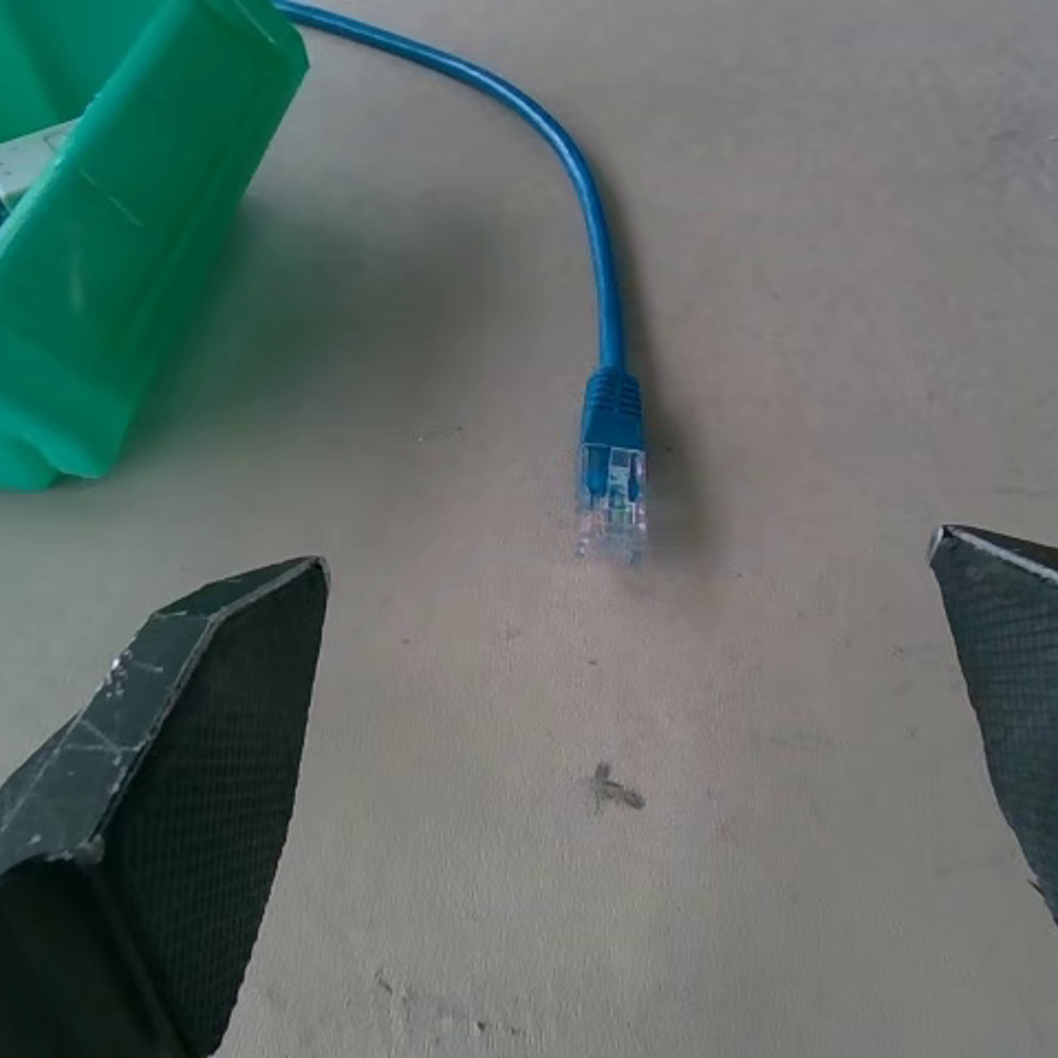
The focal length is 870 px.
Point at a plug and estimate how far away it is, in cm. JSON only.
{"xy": [611, 419], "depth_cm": 16.4}
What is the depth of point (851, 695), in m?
0.138
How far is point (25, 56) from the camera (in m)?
0.195
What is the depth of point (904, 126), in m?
0.234
